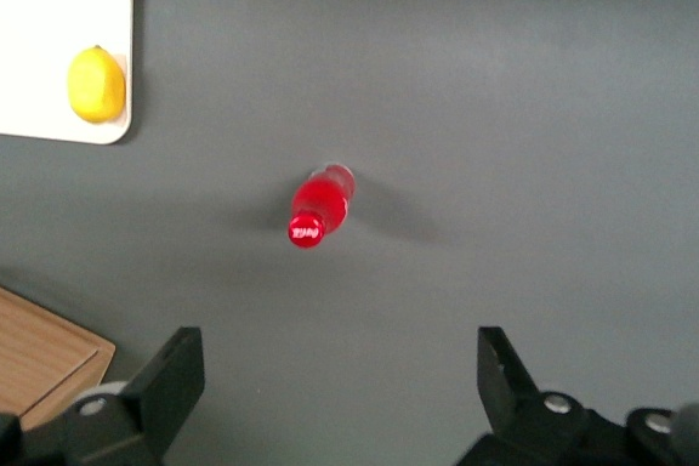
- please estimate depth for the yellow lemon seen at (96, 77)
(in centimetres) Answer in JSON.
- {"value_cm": 49.1}
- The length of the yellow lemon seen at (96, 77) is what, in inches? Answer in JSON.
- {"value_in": 3.2}
